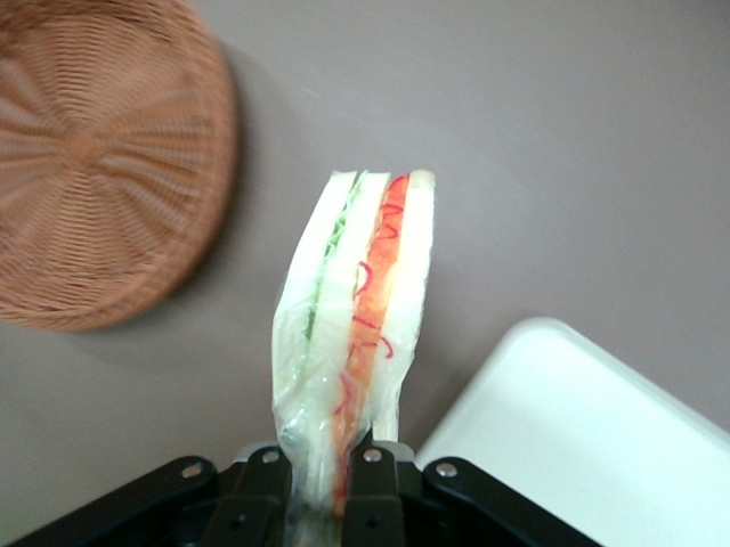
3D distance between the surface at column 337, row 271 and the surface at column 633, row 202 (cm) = 28.5
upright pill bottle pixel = Upright pill bottle not found
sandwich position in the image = column 359, row 315
